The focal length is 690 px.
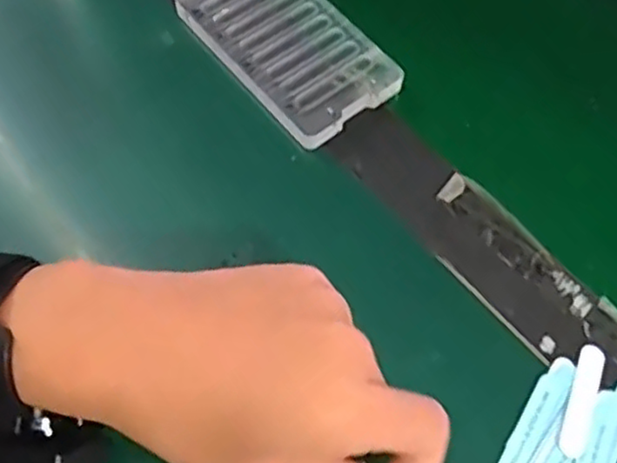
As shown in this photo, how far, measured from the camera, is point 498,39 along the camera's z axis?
622mm

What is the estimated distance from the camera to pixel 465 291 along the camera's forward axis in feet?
1.08

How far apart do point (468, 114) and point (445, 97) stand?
0.108 ft

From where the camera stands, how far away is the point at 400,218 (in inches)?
13.73

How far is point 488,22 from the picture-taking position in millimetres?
610

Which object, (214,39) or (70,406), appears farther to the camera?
(214,39)

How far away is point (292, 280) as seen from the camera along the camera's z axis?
26.0 cm

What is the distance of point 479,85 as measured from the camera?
652mm

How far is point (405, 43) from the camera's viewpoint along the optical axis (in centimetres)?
59.7

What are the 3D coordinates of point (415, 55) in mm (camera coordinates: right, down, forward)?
(95, -156, 608)

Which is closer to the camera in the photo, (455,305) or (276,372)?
(276,372)

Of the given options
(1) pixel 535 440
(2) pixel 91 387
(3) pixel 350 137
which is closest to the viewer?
(2) pixel 91 387

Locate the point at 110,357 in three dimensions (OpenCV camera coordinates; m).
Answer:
(-0.066, 0.042, 0.231)

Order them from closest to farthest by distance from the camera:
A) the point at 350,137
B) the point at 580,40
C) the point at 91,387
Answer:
the point at 91,387
the point at 350,137
the point at 580,40

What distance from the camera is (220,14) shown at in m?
0.38

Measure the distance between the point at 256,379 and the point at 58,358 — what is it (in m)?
0.07

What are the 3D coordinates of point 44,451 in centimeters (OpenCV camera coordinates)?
(-9.6, 8.0, 25.4)

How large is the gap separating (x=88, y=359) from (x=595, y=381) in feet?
0.70

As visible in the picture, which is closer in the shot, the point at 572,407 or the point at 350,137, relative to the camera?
the point at 572,407

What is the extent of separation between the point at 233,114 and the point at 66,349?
0.18 meters

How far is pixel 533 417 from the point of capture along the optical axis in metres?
0.30

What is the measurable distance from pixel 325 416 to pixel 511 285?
0.14 m

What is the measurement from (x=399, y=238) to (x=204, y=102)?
0.14 m
